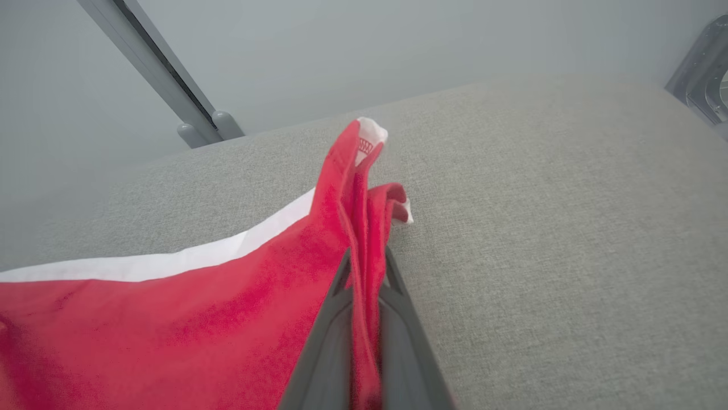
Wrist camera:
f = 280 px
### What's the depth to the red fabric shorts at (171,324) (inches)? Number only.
6.2

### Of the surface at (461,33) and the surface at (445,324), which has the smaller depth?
surface at (445,324)

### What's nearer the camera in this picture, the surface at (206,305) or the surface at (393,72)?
surface at (206,305)

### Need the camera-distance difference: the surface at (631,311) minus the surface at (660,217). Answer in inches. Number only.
-1.0

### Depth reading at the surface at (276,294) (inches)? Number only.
6.0

